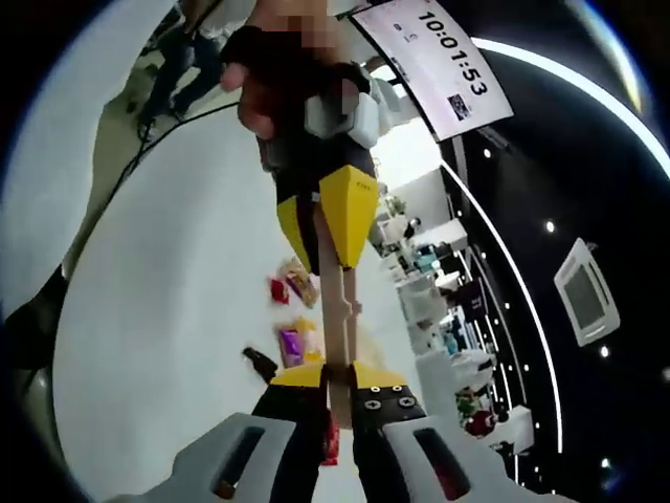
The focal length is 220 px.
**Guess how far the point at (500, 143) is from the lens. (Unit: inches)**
around 94.0 in

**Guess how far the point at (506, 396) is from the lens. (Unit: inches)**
around 150.9 in

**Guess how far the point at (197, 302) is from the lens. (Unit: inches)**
around 7.2 in

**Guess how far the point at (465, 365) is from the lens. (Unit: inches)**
around 76.5 in

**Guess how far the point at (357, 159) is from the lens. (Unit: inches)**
around 4.3 in

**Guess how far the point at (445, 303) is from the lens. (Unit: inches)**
around 83.7 in

